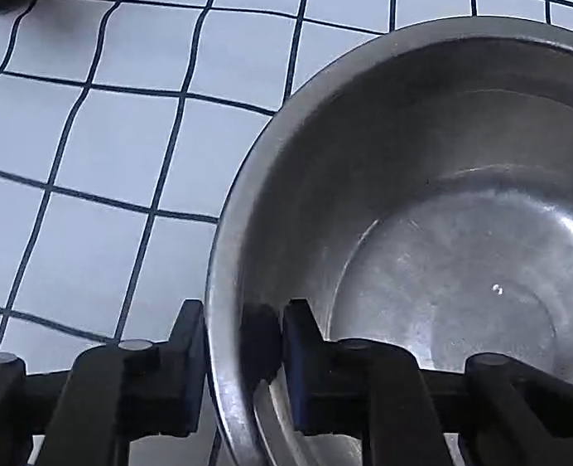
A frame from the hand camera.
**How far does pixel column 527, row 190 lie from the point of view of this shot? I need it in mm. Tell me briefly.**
201 millimeters, roughly.

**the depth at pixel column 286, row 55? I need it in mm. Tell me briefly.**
About 235 millimeters from the camera.

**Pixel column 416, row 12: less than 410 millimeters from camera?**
Yes.

